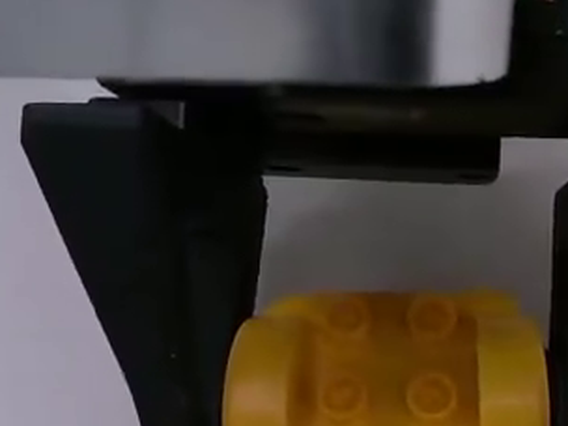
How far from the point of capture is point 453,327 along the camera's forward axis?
123mm

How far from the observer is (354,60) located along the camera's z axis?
0.064m

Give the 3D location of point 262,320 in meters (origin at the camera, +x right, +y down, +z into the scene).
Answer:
(-0.004, 0.018, 0.126)

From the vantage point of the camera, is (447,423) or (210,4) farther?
(447,423)

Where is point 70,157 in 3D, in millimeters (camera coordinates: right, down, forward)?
(-29, -7, 104)

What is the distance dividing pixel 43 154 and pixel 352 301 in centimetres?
5.5

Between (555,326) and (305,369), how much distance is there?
0.143 feet

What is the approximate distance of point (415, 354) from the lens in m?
0.121

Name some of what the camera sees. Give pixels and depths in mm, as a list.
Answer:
- yellow studded taxi (383, 397): 119 mm

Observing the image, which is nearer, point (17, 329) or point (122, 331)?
point (122, 331)

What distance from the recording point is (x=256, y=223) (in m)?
0.147

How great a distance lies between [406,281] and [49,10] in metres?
0.109

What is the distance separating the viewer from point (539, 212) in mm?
165

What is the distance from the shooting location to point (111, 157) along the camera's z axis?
0.339 feet

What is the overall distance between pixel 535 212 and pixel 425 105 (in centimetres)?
7.9

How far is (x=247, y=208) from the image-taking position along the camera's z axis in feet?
0.464

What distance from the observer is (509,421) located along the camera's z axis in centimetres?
10.9

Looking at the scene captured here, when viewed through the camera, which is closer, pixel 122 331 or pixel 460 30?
pixel 460 30
